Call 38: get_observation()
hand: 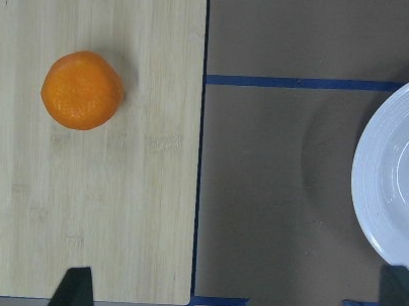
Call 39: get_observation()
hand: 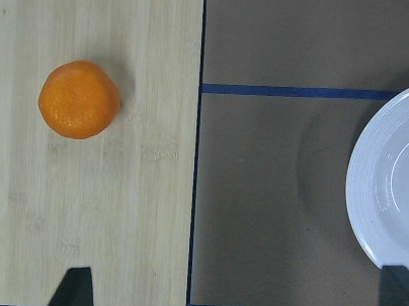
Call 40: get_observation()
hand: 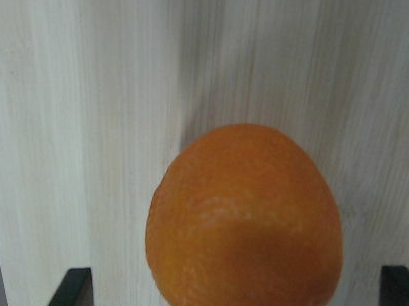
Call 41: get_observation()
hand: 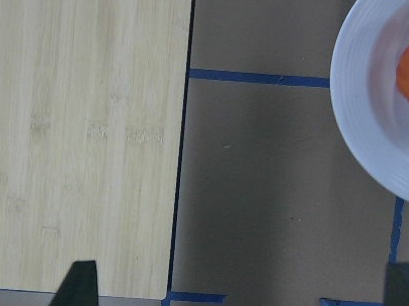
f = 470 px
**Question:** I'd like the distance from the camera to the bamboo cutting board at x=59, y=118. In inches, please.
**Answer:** 18.6 inches

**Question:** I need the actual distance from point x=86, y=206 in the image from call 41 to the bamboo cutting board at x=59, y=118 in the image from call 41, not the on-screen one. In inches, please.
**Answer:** 3.7 inches

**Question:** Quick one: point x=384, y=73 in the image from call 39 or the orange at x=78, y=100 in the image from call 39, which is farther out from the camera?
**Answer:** point x=384, y=73 in the image from call 39

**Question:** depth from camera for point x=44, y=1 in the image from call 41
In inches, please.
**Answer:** 18.0 inches

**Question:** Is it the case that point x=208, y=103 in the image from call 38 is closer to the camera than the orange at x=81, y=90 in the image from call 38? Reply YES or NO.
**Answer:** NO

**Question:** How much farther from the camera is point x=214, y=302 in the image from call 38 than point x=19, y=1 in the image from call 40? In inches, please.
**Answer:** 13.0 inches

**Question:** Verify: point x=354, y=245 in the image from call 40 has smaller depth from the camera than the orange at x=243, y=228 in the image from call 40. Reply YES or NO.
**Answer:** NO

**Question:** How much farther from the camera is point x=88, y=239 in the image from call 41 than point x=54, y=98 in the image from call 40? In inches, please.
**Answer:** 11.0 inches

